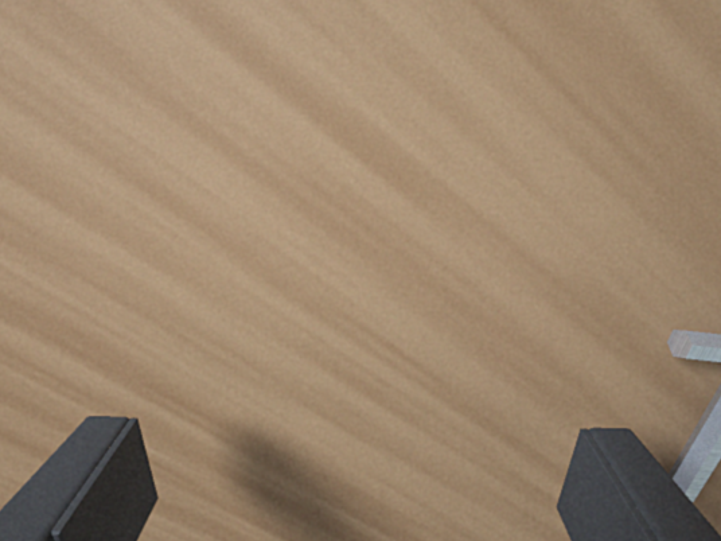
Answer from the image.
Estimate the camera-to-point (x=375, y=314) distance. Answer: 9.5 cm
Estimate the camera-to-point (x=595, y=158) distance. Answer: 7.9 cm
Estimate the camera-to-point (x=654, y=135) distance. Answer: 7.7 cm
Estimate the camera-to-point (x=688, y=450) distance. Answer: 10.8 cm
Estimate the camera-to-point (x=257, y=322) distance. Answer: 9.7 cm
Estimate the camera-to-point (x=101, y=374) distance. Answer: 10.5 cm
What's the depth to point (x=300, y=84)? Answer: 7.4 cm
